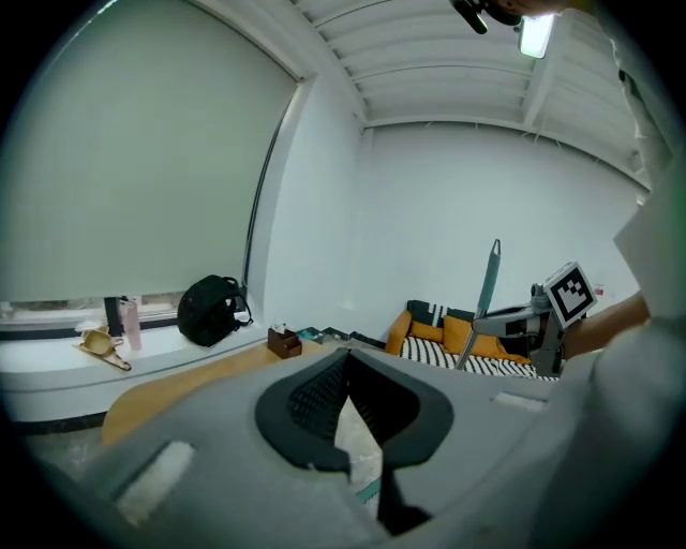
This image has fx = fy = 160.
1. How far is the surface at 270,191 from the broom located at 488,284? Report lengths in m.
roughly 1.27 m
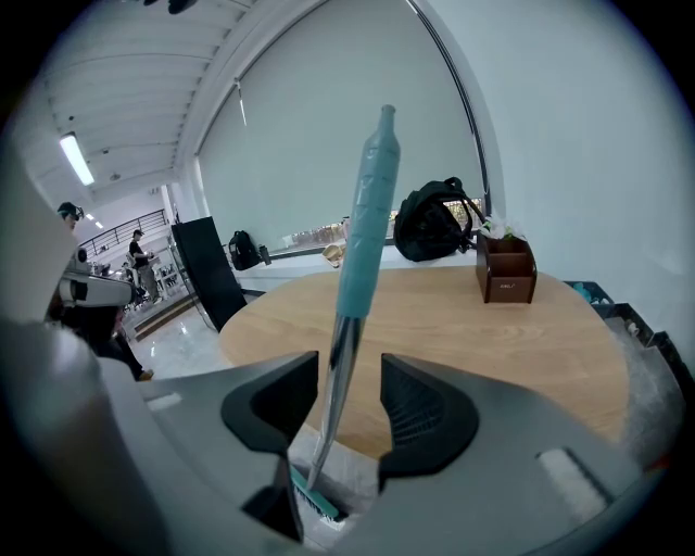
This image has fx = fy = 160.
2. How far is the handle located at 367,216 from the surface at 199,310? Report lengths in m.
roughly 2.03 m
